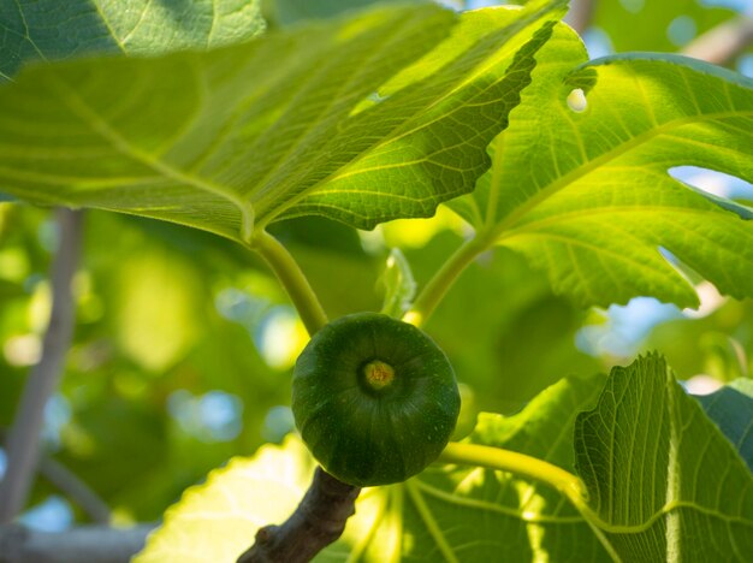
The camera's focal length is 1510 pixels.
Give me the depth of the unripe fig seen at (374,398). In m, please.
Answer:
0.350 metres.
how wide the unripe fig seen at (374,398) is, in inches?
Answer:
1.6 inches.
